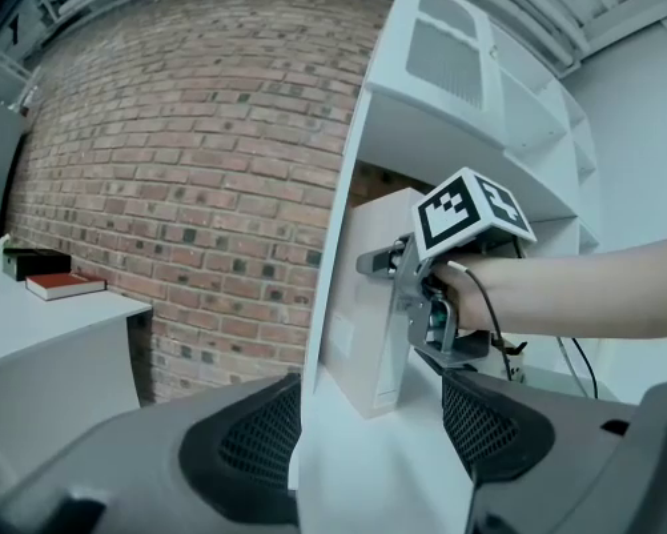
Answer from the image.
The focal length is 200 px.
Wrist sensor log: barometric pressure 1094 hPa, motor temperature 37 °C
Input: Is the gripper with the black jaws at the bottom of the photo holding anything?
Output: No, its black jaws look open with nothing gripped between them.
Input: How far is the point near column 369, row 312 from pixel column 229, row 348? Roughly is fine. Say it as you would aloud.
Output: twenty inches
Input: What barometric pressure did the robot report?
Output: 1094 hPa
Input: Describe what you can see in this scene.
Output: A white shelving unit stands by a brick wall, with a tall pale box-like object on one of its shelves. A person's arm reaches in from the right, with a handheld metal device topped by a cube with black and white markers. On the left, a red book and a dark object lie on a white table.
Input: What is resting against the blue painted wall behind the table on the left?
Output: The wall behind that table isn't painted blue; it is reddish-brown brick.
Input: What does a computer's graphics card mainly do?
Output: It processes and renders the images that are shown on the screen.
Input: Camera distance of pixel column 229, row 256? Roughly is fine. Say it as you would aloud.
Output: twenty-two inches
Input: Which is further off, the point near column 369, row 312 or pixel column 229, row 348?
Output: pixel column 229, row 348
